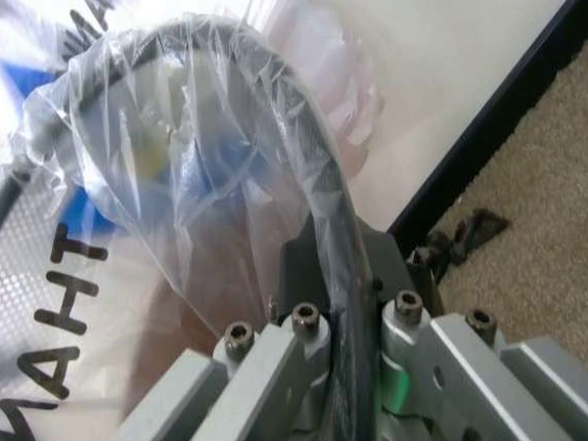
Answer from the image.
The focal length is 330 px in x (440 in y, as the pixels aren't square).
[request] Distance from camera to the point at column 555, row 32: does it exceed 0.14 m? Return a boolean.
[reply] True
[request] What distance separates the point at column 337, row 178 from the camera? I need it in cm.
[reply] I'd estimate 10.6 cm.
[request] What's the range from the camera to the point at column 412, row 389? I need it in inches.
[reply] It's roughly 3.6 in from the lens.
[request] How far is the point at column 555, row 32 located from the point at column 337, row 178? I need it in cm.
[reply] About 36.4 cm apart.
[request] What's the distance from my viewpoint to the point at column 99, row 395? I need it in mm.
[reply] About 199 mm.
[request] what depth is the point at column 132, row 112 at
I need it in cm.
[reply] Approximately 15.5 cm.
